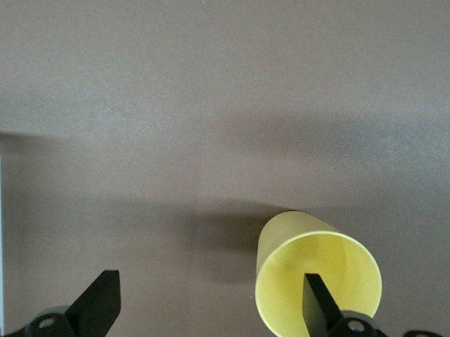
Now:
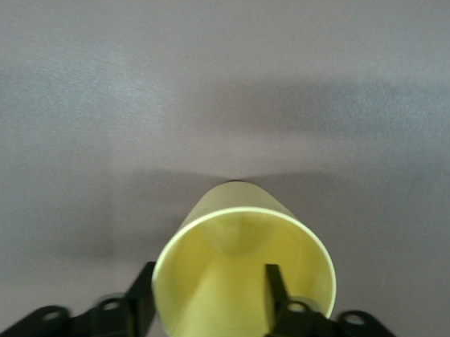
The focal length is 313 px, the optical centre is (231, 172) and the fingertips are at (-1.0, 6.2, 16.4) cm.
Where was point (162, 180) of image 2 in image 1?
[234, 207]
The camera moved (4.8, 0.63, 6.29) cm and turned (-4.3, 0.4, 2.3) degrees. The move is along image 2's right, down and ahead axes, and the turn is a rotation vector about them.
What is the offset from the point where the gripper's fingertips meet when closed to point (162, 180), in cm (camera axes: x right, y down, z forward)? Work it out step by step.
Match in image 1: (234, 207)
Lens distortion: small
Corrected for the turn = (234, 207) rotated by (4.3, -0.4, -2.3) degrees = (233, 183)
Shift in x = 233 - 162 = 71 px
Pixels from centre = 233 - 231 = 2 px
Depth = (focal length * move right - pixels from centre * move ahead) / shift = (313 * 4.8 - 2 * 6.29) / 71 = (1502.4 - 12.58) / 71 = 1489.82 / 71 = 21.0 cm
Right of the camera = (x - centre x) * depth / focal length = (162 - 231) * 21.0 / 313 = -4.6 cm
Down from the camera = (y - centre y) * depth / focal length = (180 - 172) * 21.0 / 313 = 0.5 cm
Offset = (right, down, depth) - fingertips = (-4.6, 0.5, 21.0) - (-1.0, 6.2, 16.4) = (-3.6, -5.7, 4.6) cm
Would the fingertips close on that exact spot? no
